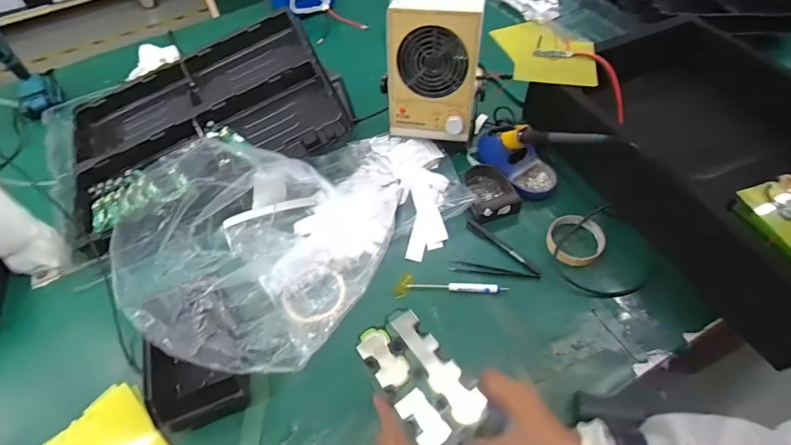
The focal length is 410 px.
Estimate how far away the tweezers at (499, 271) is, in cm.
63.0
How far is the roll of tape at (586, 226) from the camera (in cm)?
64.9
